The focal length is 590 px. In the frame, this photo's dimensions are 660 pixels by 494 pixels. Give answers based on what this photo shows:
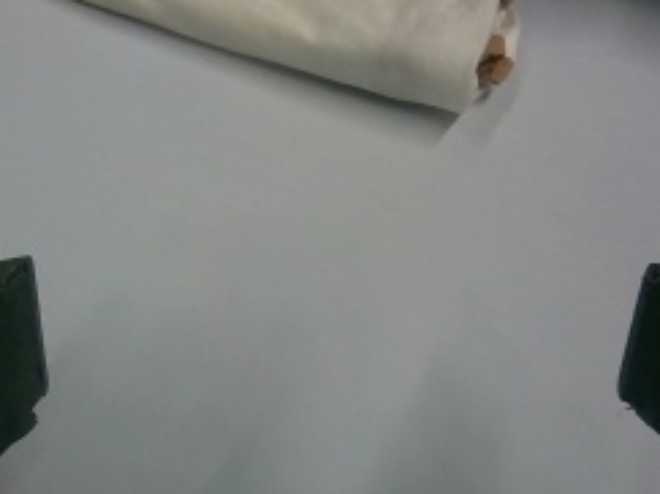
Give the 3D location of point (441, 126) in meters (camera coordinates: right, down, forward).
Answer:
(0.041, -0.046, 0.229)

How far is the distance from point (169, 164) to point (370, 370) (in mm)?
98

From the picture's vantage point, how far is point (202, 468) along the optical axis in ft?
0.428

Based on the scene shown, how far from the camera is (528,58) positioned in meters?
0.270

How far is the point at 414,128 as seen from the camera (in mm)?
226

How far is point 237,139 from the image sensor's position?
0.687ft

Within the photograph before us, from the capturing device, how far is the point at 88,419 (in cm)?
13.4

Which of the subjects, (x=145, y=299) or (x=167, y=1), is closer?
(x=145, y=299)

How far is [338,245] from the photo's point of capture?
0.181m

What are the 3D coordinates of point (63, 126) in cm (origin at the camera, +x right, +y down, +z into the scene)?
(-9.6, -4.3, 20.4)

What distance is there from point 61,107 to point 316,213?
4.16 inches

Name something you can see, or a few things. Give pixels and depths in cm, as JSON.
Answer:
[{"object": "cloth", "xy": [313, 4], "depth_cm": 24.0}]

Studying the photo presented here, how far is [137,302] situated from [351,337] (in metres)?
0.059

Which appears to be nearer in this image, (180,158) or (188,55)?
(180,158)

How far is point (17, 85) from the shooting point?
218 millimetres

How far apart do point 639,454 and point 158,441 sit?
0.379 feet

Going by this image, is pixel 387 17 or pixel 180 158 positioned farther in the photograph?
pixel 387 17

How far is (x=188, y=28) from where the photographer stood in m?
0.250
